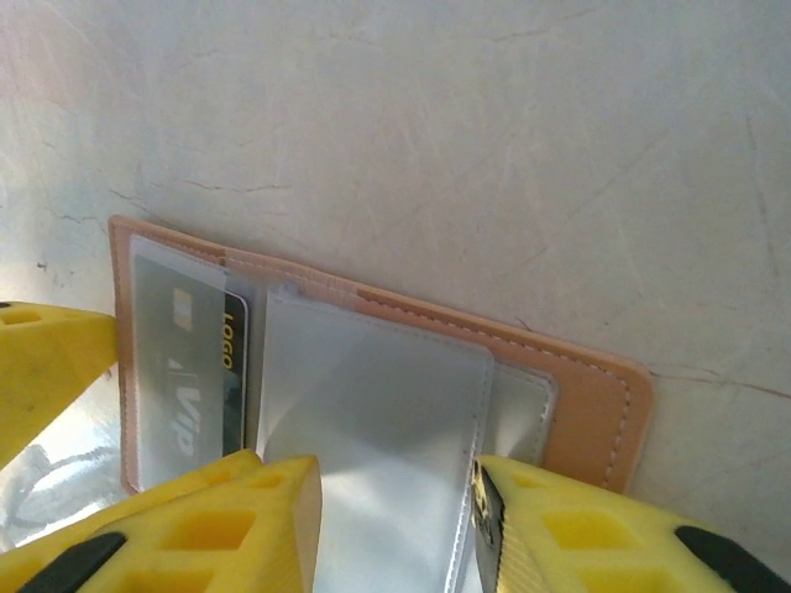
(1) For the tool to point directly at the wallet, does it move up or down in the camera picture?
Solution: up
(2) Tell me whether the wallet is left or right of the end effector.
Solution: right
